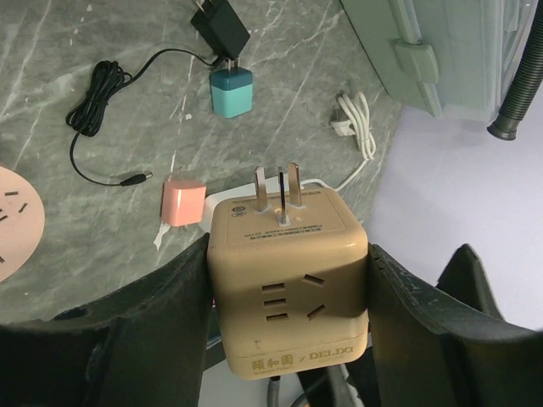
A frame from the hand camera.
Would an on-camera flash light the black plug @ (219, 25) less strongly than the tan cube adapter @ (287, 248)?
yes

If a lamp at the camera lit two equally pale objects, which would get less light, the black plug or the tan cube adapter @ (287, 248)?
the black plug

